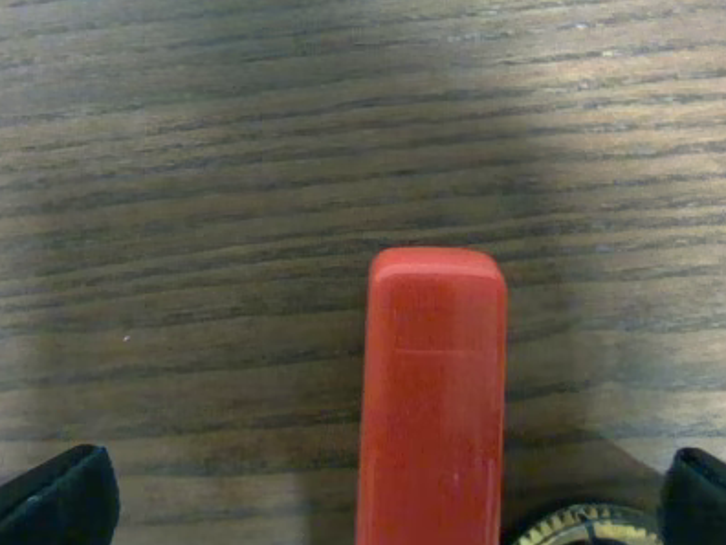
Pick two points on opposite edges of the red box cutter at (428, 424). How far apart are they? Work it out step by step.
True size ≈ 1.9 cm
Endpoints: (363, 422), (500, 428)
Size in pixels = √((500 − 363)² + (428 − 422)²) = 137 px
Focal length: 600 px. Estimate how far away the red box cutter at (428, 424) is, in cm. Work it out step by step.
Depth = focal length × true size ÷ size in pixels = 600 × 1.9 ÷ 137 = 8.3 cm
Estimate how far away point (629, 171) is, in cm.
12.8
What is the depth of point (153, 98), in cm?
12.7
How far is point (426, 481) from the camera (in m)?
0.08
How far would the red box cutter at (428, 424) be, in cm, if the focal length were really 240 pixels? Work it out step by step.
Depth = focal length × true size ÷ size in pixels = 240 × 1.9 ÷ 137 = 3.3 cm
